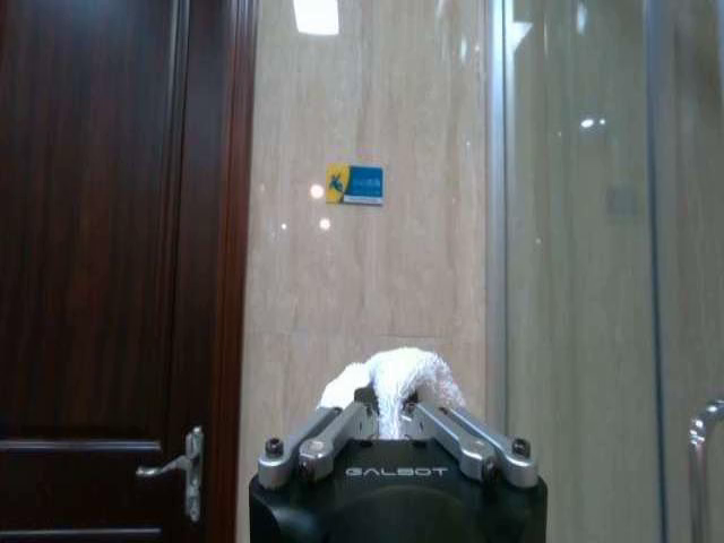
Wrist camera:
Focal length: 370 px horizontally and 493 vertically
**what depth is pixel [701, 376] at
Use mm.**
roughly 375 millimeters

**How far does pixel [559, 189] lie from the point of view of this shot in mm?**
roughly 755 millimeters

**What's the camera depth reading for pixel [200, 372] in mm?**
roughly 812 millimeters

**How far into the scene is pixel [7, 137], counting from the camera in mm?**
roughly 809 millimeters

